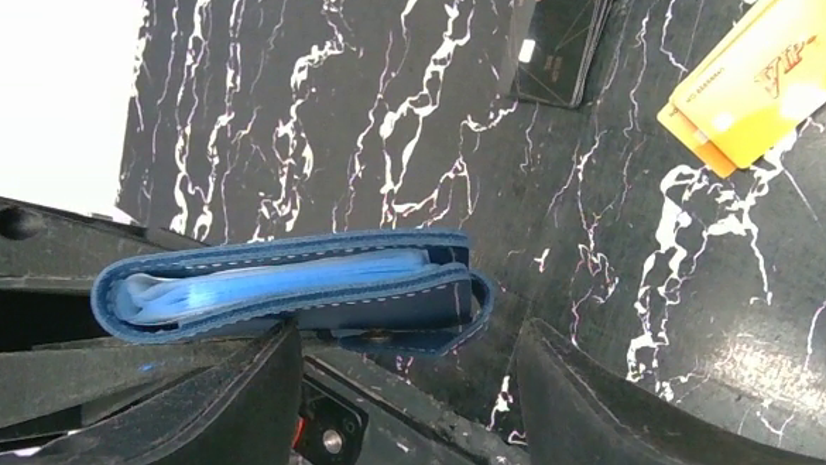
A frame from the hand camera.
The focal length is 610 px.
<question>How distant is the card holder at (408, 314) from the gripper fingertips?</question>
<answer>1.5 centimetres away.</answer>
